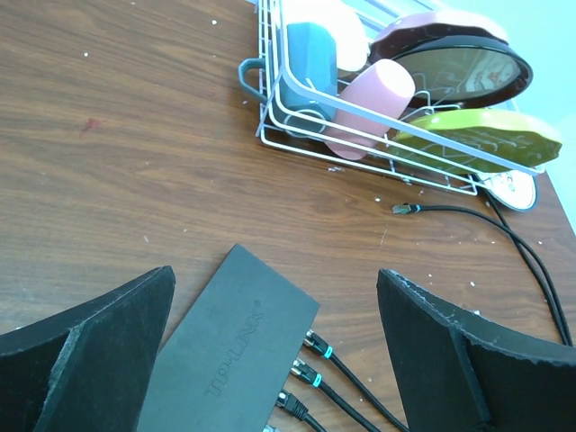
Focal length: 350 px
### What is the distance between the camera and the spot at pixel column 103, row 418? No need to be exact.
about 9 cm

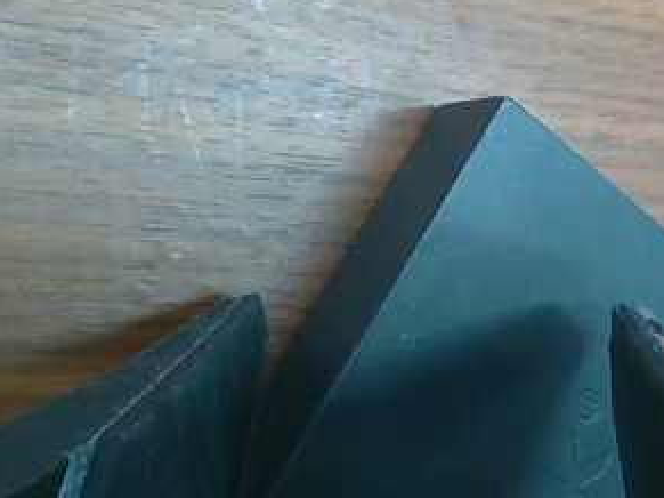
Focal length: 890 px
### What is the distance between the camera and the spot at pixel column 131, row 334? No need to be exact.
about 15 cm

